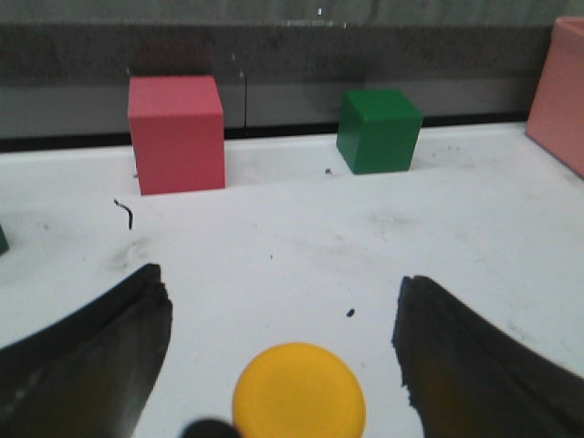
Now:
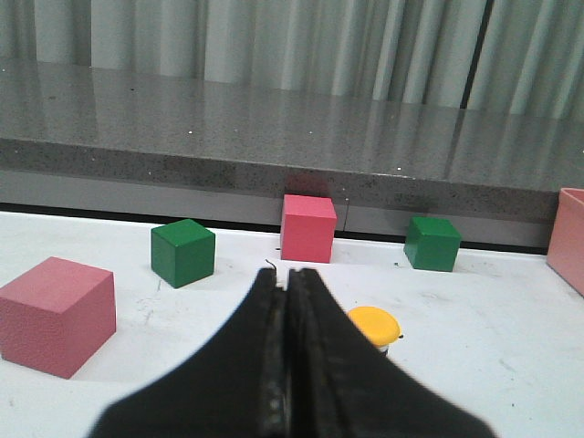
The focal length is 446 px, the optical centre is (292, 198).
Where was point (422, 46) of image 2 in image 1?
out of view
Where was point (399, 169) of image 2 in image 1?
[320, 11]
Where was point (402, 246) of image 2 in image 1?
[334, 140]
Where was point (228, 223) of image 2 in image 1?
[48, 137]
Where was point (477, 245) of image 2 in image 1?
[436, 121]
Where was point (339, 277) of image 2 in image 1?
[242, 213]
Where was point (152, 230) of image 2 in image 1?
out of view
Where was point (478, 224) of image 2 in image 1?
[438, 90]
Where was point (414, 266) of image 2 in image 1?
[355, 171]
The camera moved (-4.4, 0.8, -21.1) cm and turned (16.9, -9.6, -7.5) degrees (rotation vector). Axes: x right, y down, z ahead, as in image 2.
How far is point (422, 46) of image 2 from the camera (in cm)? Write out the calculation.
In image 1: out of view, so can't triangulate
Depth by eye ≈ 112.6 cm
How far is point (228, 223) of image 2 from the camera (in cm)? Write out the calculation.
In image 1: (48, 137)
Lens distortion: small
With the camera's turn undone = (48, 137) rotated by (-16.9, 9.6, 7.5) degrees = (140, 245)
Parallax in x = 140 − 228 = -88 px
Pixels from centre = 140 − 292 = -152 px
Depth = (focal length × move right − pixels from centre × move ahead) ÷ parallax = (446 × (-4.4) − (-152) × (-21.1)) ÷ (-88) = (-1962.4 − 3207.2) ÷ (-88) = -5169.6 ÷ (-88) = 58.7 cm
